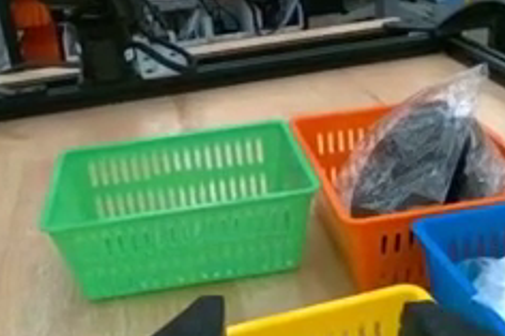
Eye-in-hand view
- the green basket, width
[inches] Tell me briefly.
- The width of the green basket is 5.7 inches.
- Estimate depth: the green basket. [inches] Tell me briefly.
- The camera is separated from the green basket by 14.9 inches.
